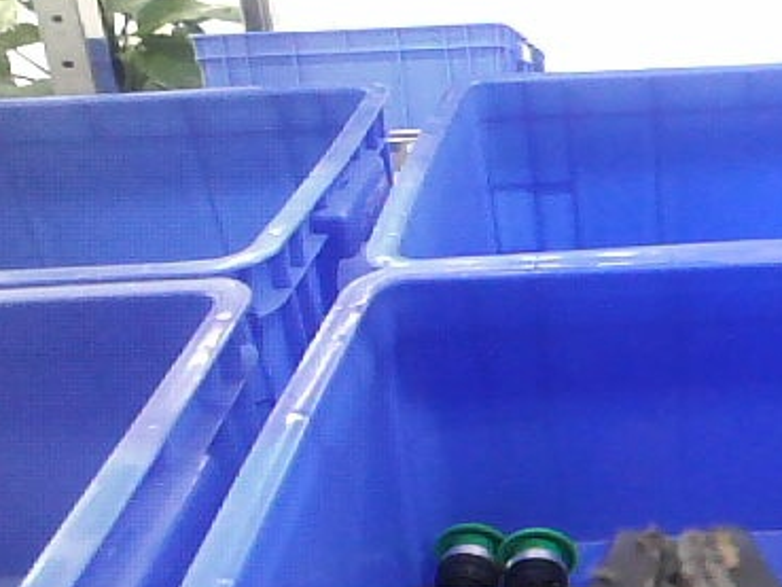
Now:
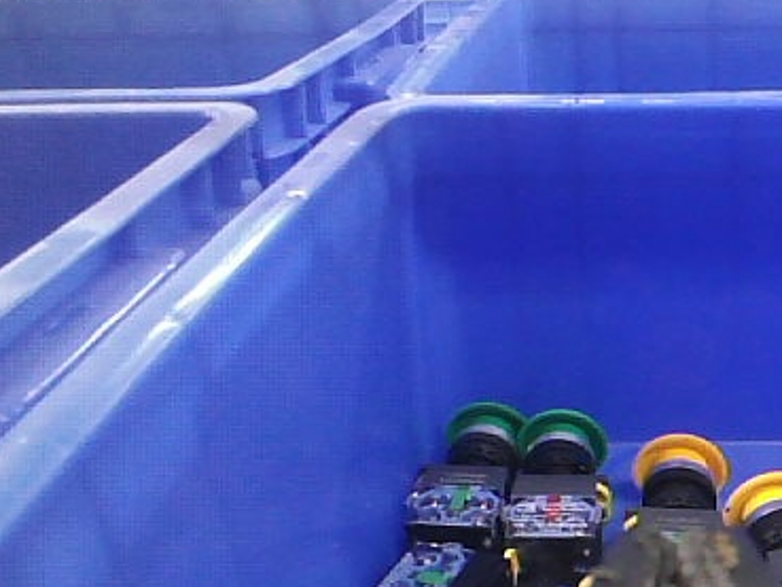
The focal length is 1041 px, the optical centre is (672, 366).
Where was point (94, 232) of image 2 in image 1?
[136, 466]
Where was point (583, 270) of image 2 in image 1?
[548, 404]
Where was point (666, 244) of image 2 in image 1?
[620, 380]
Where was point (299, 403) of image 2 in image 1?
out of view
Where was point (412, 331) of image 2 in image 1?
[400, 472]
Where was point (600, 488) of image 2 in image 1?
out of view
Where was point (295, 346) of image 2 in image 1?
[312, 547]
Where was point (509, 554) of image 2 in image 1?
out of view
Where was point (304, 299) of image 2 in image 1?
[316, 503]
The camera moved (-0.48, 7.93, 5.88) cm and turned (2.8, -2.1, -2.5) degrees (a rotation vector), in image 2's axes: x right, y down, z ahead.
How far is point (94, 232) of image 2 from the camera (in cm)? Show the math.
Same point in image 1: (136, 466)
Lens distortion: small
Corrected for the turn = (136, 466) rotated by (-2.8, 2.1, 2.5) degrees = (176, 493)
Parallax in y = 493 - 232 = 261 px
Pixels from centre = 493 - 366 = 127 px
Depth = (focal length * move down - pixels from centre * move ahead) / parallax = (1041 * 7.93 - 127 * 5.88) / 261 = (8255.13 - 746.76) / 261 = 7508.37 / 261 = 28.8 cm
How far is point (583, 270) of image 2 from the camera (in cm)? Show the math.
Same point in image 1: (548, 404)
Lens distortion: small
Corrected for the turn = (548, 404) rotated by (-2.8, 2.1, 2.5) degrees = (584, 450)
Parallax in y = 450 - 270 = 180 px
Pixels from centre = 450 - 366 = 84 px
Depth = (focal length * move down - pixels from centre * move ahead) / parallax = (1041 * 7.93 - 84 * 5.88) / 180 = (8255.13 - 493.92) / 180 = 7761.21 / 180 = 43.1 cm
